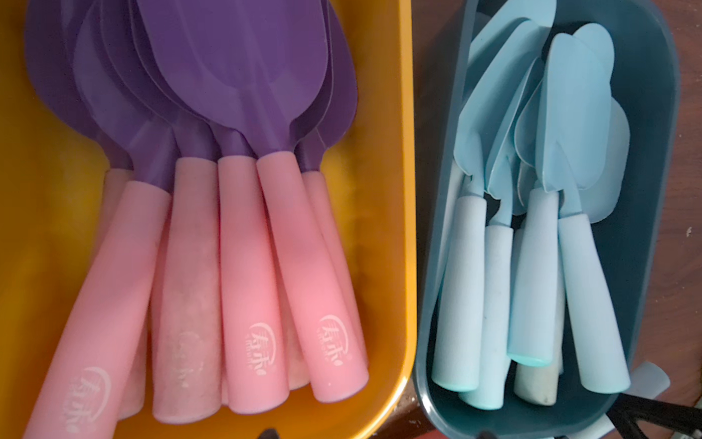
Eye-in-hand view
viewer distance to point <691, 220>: 326 mm.
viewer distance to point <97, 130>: 157 mm.
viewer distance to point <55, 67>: 147 mm.
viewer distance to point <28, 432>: 121 mm.
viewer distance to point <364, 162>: 186 mm.
